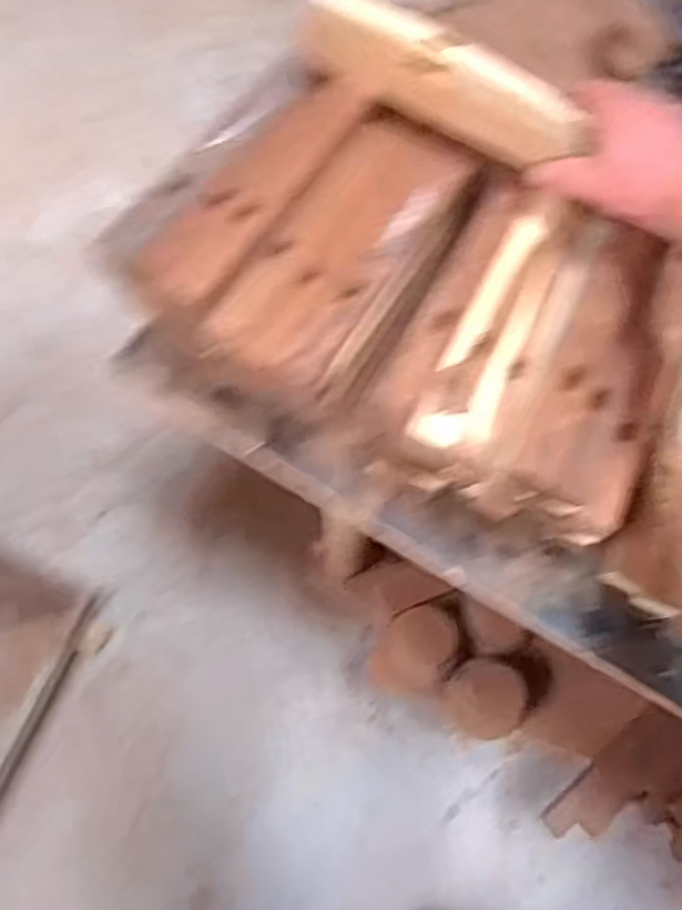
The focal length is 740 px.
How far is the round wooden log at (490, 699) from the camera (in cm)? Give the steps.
Opposite edges: (441, 699), (529, 699)
Real size: about 11.4 cm
Size in pixels = 529 - 441 = 88 px
Depth = focal length * real size / size in pixels = 740 * 11.4 / 88 = 95.9 cm
